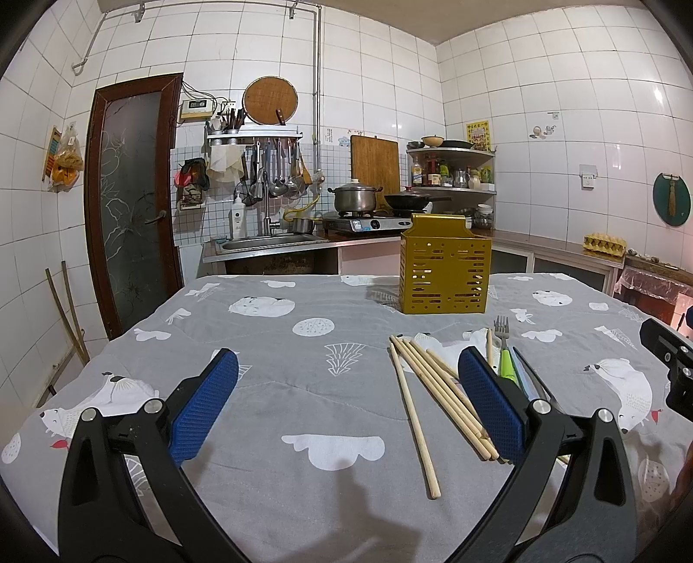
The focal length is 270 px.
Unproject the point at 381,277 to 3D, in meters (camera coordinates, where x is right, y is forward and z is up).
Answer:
(0.081, 0.617, -0.003)

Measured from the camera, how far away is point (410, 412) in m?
0.21

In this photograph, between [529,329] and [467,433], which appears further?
[529,329]

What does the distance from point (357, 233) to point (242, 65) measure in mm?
1394

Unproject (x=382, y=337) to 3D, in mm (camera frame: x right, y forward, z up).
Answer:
(50, 362, -85)

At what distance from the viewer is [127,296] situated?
1.27 metres

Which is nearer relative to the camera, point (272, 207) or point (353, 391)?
point (353, 391)

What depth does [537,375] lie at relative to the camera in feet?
0.78

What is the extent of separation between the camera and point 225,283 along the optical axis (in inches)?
22.62

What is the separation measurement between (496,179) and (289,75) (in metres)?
1.79

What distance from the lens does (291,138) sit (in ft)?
4.96

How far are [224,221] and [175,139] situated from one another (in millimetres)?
624

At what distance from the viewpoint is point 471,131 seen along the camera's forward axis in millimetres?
1964

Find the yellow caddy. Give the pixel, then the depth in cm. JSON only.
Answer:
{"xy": [446, 277], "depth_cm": 42.1}

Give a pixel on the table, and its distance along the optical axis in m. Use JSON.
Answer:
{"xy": [269, 390], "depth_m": 0.247}

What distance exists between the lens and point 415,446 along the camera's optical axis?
0.18m

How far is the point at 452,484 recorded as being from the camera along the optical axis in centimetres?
13.5

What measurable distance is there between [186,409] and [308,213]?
5.637 ft

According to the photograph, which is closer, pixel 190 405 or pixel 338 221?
pixel 190 405
